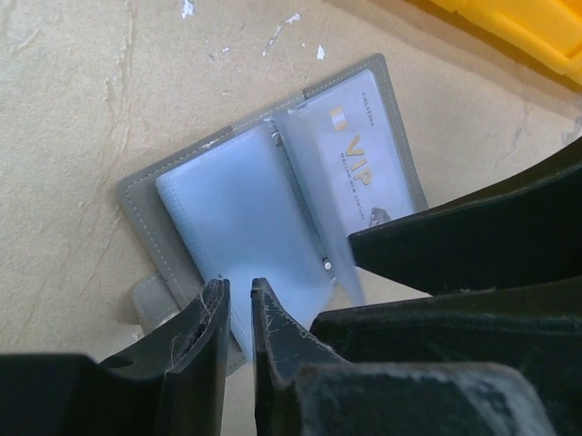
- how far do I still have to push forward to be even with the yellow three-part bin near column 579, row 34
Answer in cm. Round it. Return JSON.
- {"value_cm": 16}
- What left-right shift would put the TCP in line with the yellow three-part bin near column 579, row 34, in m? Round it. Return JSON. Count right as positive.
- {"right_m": 0.20}
